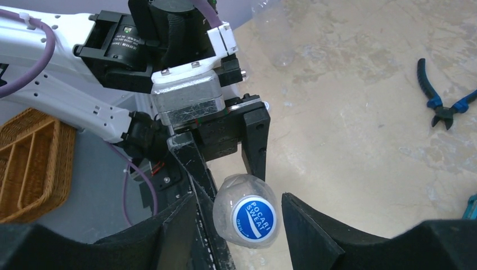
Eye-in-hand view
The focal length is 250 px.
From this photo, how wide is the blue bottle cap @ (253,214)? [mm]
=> 29 mm wide.
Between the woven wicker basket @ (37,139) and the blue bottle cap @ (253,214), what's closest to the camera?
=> The blue bottle cap is the nearer one.
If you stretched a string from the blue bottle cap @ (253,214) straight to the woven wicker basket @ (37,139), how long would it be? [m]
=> It comes to 0.893 m.
